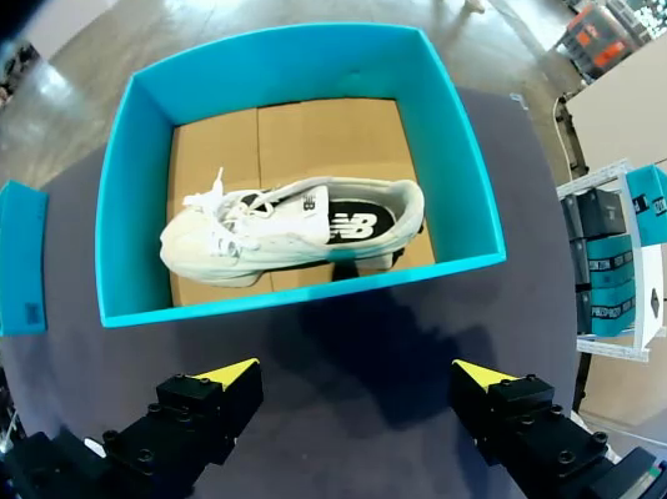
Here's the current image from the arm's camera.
Compare the depth of the spot at pixel (369,217) and the spot at pixel (467,376); which is closer to the camera? the spot at pixel (467,376)
Give an estimate of the distance between the spot at pixel (486,152) and the spot at pixel (467,376). Roughly is fine. 41 centimetres
please estimate depth for the spot at pixel (572,202)
Roughly is fine. 84 centimetres
Compute the depth difference, the spot at pixel (486,152) minus the spot at pixel (324,247). Roughly is fine. 15 centimetres
Find the depth of the spot at pixel (371,338). Roughly is fine. 31 centimetres
How far apart are the spot at pixel (366,130) and the spot at pixel (324,247) in real space, point to point? Roughly is fine. 22 centimetres
